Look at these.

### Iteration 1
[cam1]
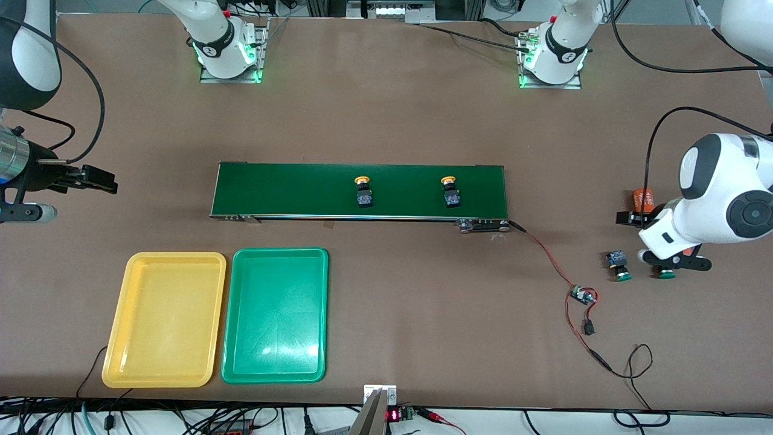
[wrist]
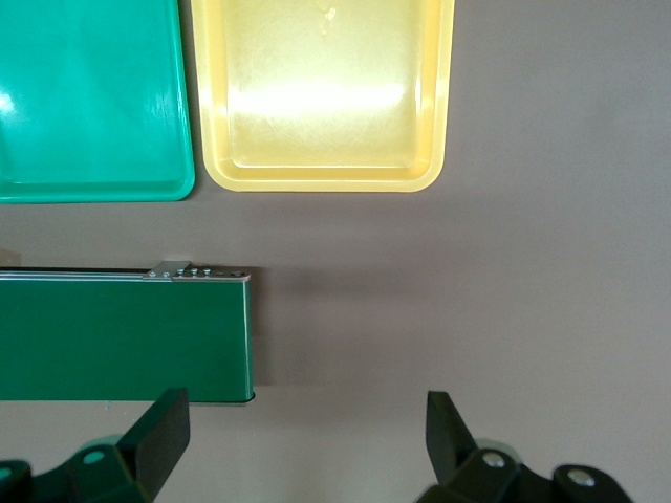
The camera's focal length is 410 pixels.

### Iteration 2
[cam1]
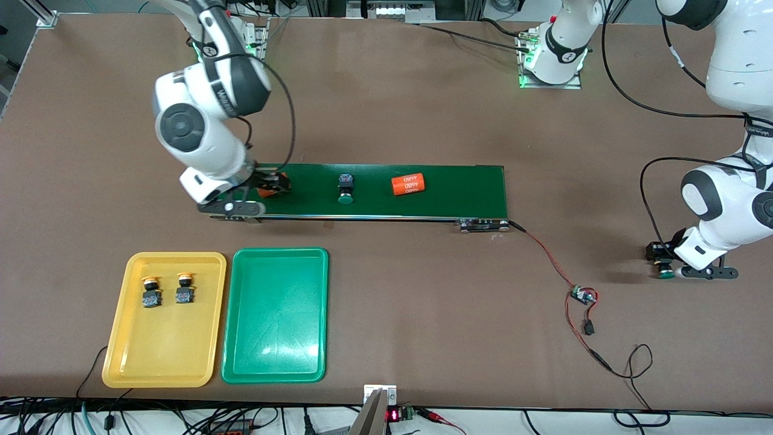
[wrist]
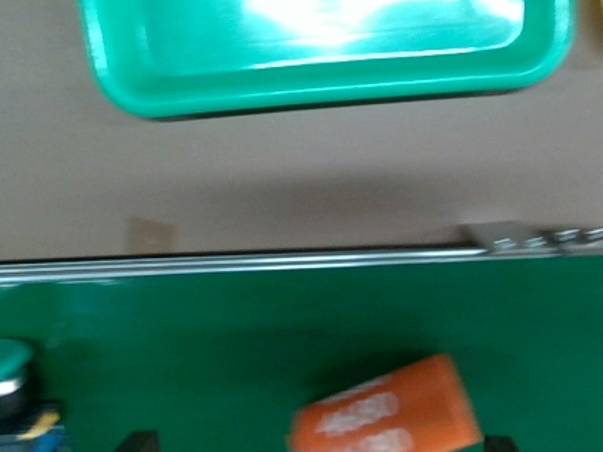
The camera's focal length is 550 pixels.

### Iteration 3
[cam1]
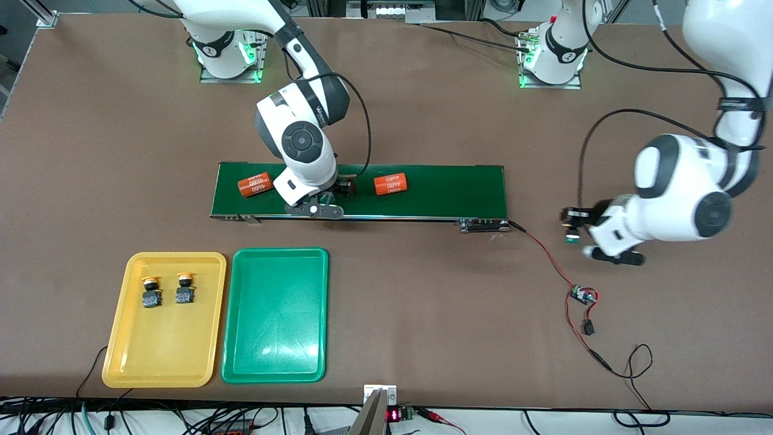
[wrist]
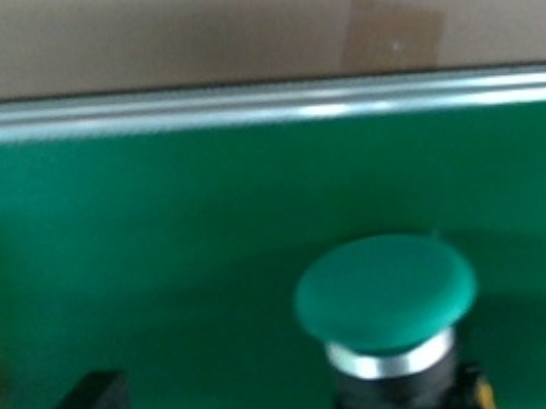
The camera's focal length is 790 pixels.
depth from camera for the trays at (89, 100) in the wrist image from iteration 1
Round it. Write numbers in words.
Forty-five centimetres.
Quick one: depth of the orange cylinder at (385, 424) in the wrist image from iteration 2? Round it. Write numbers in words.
Twenty-three centimetres.
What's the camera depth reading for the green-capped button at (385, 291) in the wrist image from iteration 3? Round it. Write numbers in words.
Eighteen centimetres.
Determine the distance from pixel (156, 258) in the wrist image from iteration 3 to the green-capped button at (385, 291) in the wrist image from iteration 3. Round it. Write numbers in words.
Six centimetres.
